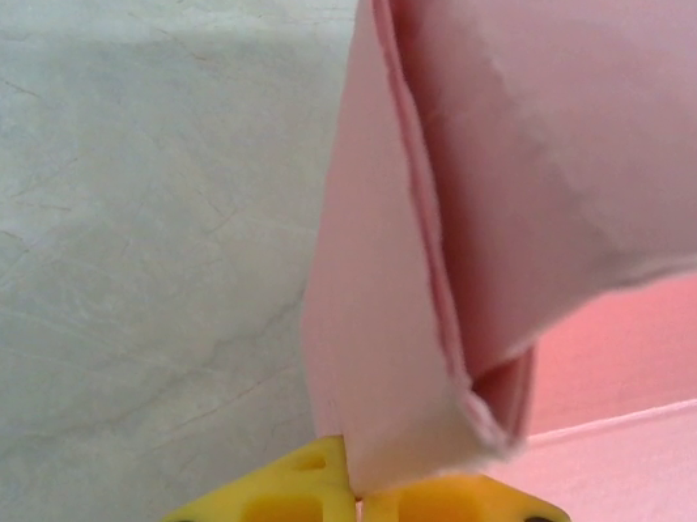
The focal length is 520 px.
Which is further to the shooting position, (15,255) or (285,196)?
(285,196)

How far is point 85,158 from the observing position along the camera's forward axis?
17.9 centimetres

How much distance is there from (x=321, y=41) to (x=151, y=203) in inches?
4.21

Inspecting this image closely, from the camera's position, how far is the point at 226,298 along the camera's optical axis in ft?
0.571

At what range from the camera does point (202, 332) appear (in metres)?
0.168

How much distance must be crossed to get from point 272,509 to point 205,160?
14.7cm

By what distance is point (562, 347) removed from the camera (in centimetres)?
14.9

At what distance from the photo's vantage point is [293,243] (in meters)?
0.189

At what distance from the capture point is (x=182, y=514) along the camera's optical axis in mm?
65

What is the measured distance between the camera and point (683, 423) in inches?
6.22

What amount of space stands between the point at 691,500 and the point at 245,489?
15.7 centimetres

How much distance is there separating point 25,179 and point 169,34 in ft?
0.268

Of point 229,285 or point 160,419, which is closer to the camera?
point 160,419

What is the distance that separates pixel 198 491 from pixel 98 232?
0.089 metres

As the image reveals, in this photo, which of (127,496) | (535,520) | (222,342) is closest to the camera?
(535,520)

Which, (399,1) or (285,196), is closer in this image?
(399,1)

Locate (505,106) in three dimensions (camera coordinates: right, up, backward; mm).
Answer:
(18, 17, -57)

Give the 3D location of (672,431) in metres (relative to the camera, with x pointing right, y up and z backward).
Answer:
(0.102, -0.053, -0.157)

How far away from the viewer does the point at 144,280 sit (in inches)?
6.66

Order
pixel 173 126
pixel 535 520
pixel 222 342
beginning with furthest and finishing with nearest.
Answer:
pixel 173 126, pixel 222 342, pixel 535 520

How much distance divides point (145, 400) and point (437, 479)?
0.114 metres

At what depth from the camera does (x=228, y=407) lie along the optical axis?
16.2 cm

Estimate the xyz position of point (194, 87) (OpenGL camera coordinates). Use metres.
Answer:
(-0.060, 0.068, -0.202)
